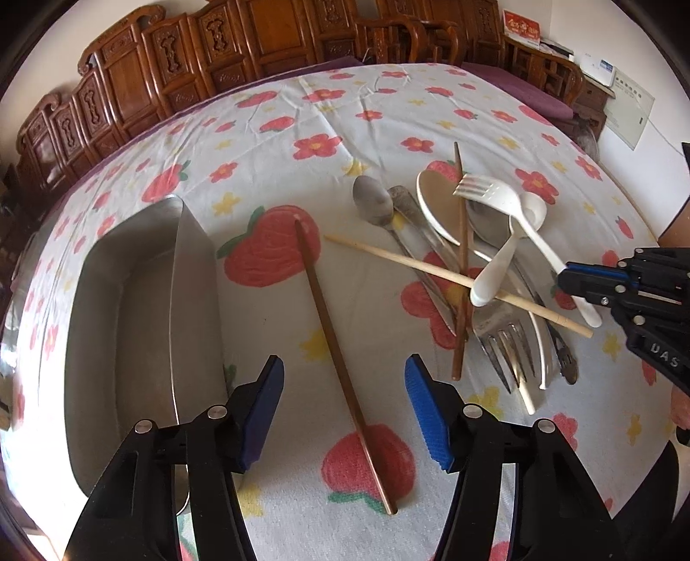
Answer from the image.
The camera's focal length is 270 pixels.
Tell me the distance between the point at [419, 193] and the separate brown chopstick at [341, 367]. The distance is about 122 millimeters.
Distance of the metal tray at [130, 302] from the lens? The camera is 182 millimeters from the metal tray at [130, 302].
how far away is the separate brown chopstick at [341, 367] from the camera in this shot Its depth is about 147 millimeters.
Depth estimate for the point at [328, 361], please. Its depth is about 149 millimeters.
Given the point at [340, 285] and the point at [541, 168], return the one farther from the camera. The farther one is the point at [541, 168].
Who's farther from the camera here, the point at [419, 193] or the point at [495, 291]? It would be the point at [419, 193].
